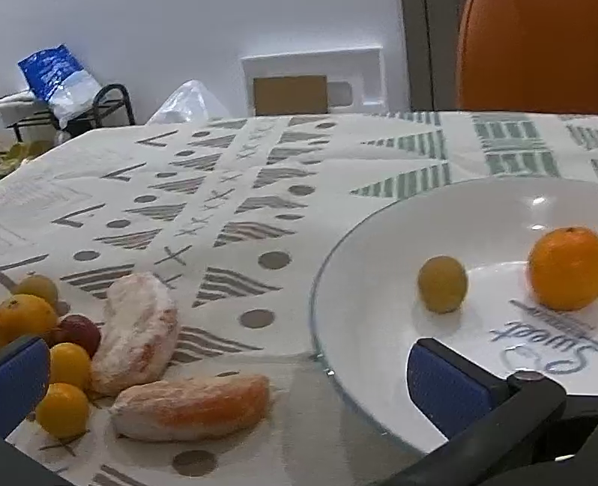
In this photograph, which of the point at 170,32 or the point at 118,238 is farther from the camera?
the point at 170,32

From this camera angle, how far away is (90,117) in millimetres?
1861

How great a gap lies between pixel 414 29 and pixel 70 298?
1520mm

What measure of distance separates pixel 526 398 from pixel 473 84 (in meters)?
0.624

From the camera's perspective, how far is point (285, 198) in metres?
0.395

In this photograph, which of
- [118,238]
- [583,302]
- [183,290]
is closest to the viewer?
[583,302]

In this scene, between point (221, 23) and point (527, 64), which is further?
point (221, 23)

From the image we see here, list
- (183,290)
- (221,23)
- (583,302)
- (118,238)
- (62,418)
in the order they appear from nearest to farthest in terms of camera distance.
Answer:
(62,418) < (583,302) < (183,290) < (118,238) < (221,23)

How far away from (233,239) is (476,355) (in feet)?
0.547

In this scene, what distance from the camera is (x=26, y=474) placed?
0.059 metres

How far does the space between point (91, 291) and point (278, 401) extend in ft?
0.491

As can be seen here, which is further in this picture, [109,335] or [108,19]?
[108,19]

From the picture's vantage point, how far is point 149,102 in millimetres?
1936

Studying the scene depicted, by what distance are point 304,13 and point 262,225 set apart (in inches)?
57.98

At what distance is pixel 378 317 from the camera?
25.2cm

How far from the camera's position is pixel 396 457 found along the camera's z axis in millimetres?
201

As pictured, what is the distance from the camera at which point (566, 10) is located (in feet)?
2.135

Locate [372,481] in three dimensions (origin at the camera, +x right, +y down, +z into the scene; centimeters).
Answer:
(2.9, 8.8, 19.3)

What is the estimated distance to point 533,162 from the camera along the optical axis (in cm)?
39.1

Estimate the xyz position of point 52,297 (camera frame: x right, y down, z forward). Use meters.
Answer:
(-0.143, 0.034, 0.304)

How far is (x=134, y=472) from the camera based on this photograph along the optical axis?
207mm

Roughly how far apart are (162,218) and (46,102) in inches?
65.80

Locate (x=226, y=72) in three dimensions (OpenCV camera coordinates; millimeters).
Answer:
(-236, -573, 1809)
